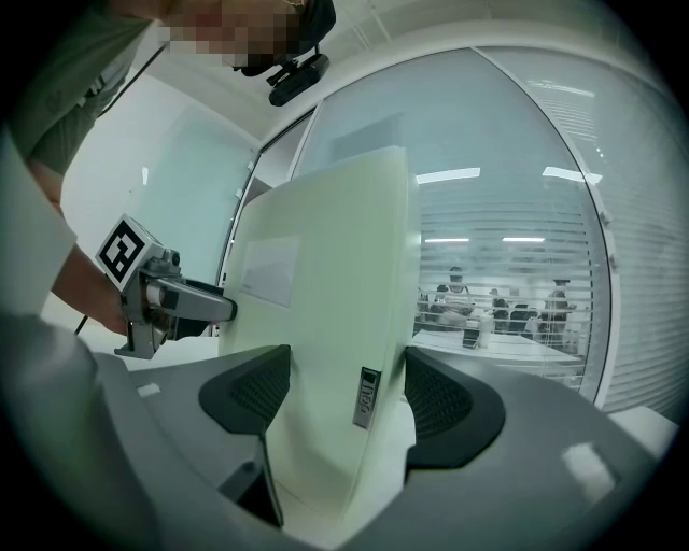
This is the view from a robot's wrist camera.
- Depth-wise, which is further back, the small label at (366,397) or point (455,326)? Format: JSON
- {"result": "point (455,326)"}
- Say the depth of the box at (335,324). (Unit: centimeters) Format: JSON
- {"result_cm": 8.4}
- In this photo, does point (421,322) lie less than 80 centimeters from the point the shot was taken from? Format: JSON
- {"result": true}
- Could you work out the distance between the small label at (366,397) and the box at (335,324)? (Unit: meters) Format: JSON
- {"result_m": 0.041}
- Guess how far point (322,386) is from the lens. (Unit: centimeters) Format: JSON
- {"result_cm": 8.1}
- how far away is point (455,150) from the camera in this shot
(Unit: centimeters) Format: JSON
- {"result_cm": 33.2}
